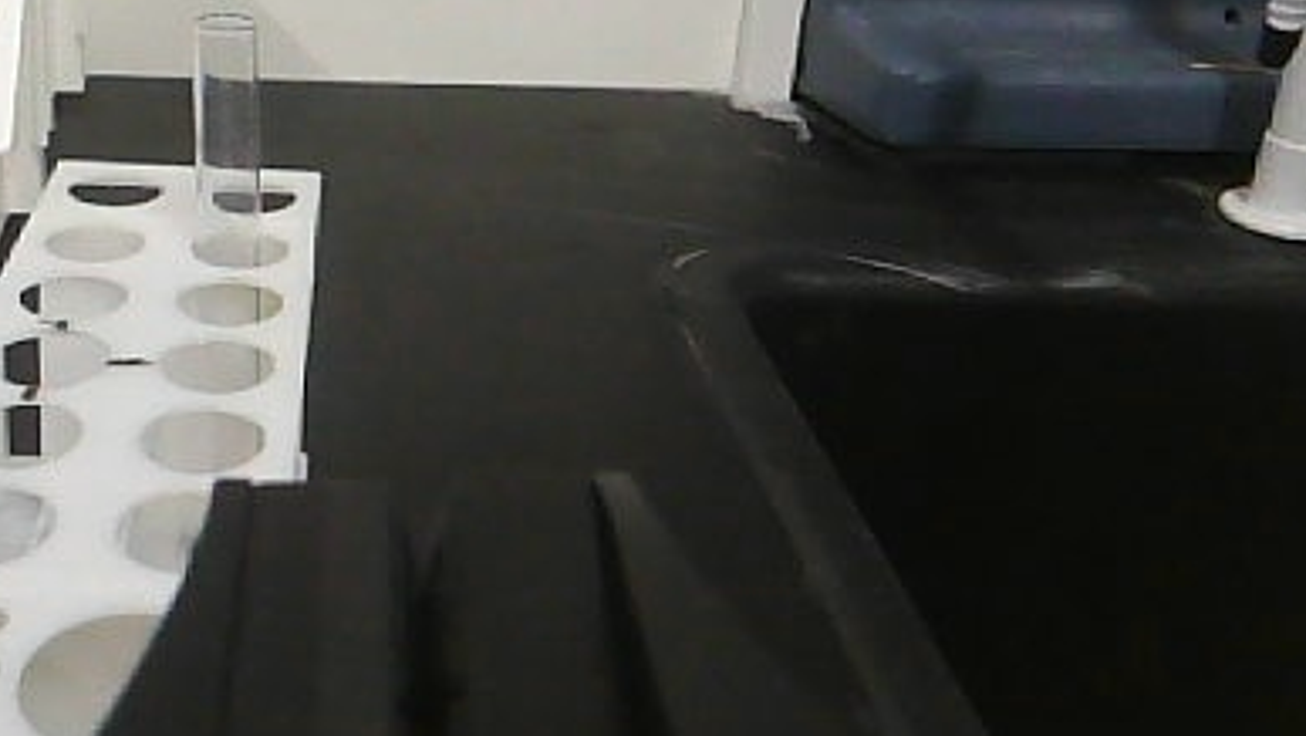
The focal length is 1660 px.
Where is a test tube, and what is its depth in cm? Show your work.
Pixel: (224, 92)
Opposite edges: (224, 14), (231, 264)
Size in pixels = sqrt((231 - 224)**2 + (264 - 14)**2) = 250 px
True size ~ 5.9 cm
Distance = focal length * true size / size in pixels = 1660 * 5.9 / 250 = 39.2 cm
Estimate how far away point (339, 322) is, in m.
0.571
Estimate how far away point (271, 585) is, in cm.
9.7
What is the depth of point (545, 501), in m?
0.108
